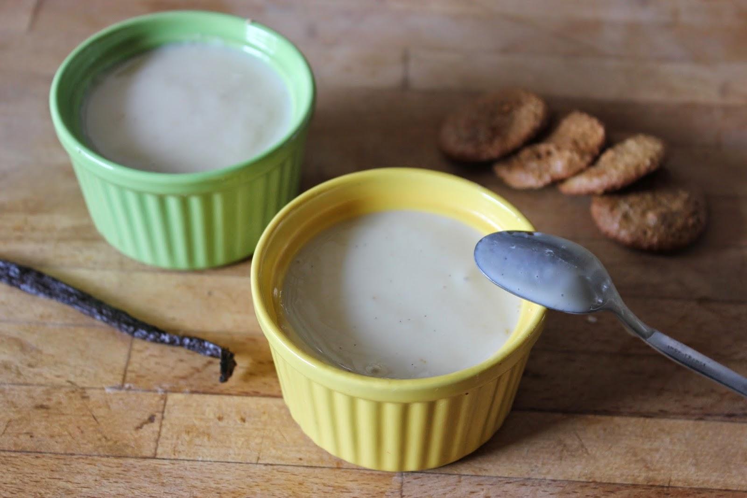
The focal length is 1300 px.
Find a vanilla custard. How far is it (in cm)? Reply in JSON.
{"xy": [397, 296], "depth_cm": 40.6}
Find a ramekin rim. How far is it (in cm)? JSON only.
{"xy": [376, 380], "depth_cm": 36.8}
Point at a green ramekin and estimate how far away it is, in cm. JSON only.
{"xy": [184, 197], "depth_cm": 43.3}
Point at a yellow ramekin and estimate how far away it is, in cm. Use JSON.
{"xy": [388, 401], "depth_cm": 37.2}
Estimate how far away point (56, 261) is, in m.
0.463
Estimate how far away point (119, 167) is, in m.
0.427
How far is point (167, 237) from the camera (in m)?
0.450
